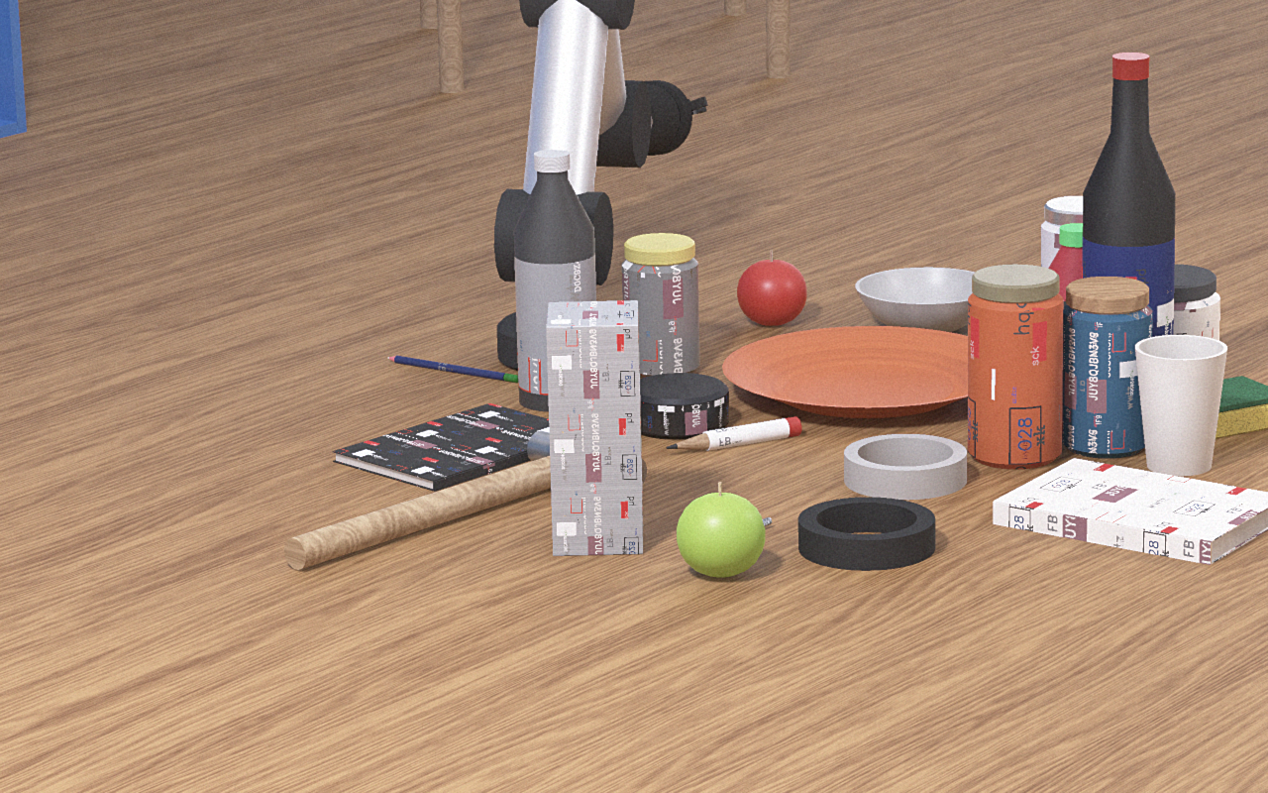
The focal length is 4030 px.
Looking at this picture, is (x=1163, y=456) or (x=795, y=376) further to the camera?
(x=795, y=376)

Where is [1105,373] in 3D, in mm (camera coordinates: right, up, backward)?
(376, 19, -3224)

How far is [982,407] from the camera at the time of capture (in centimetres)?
322.0

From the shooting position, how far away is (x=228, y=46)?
4.92 m

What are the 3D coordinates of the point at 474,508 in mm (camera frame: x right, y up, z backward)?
(-124, -87, -3136)

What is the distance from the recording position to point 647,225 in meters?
4.02

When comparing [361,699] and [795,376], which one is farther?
[795,376]

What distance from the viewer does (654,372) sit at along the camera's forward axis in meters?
3.49

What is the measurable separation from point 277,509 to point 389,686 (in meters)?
0.42

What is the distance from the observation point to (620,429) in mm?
3018

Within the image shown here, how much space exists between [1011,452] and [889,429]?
0.499 feet

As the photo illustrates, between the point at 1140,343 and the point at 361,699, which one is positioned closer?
the point at 361,699

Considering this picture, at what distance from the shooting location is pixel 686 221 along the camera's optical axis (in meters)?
4.03

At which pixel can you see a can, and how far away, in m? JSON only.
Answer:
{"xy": [683, 405], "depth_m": 3.313}

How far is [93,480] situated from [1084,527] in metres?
0.80

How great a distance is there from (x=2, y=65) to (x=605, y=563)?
5.471ft

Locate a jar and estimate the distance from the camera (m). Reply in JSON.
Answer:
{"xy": [1104, 366], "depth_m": 3.222}

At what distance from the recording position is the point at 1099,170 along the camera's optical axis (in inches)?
130.31

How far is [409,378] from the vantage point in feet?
11.54
